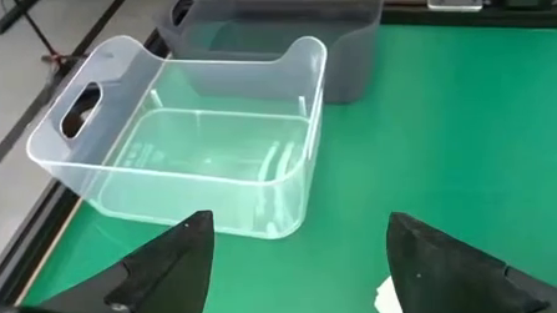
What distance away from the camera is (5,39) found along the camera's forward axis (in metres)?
2.12

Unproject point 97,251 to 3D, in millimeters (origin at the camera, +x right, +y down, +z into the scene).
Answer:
(-141, 74, 309)

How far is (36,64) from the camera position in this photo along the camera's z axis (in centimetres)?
193.1

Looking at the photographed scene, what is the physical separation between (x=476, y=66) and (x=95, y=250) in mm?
369

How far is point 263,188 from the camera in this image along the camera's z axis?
232 millimetres

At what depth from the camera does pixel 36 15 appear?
223.5 centimetres

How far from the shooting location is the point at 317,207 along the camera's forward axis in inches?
12.19

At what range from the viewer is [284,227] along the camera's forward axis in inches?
11.18

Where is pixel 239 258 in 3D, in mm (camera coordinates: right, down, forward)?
(-28, 74, 291)

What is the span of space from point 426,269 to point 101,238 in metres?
0.29

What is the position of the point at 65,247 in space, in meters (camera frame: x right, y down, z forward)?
(-0.170, 0.073, 0.315)

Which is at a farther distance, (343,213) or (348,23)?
(348,23)

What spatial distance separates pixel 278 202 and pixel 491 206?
15.8 cm

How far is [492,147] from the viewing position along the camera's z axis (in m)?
0.32

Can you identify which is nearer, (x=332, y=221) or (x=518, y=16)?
(x=332, y=221)

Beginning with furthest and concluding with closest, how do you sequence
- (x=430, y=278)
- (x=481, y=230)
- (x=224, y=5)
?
(x=224, y=5)
(x=481, y=230)
(x=430, y=278)

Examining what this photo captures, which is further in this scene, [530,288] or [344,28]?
[344,28]

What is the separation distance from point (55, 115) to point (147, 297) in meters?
0.28

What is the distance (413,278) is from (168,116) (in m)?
0.33

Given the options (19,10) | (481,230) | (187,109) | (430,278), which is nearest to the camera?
(430,278)

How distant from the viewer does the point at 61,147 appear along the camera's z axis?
0.958ft

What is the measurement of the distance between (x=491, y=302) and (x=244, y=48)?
397 millimetres

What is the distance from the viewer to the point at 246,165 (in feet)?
1.13
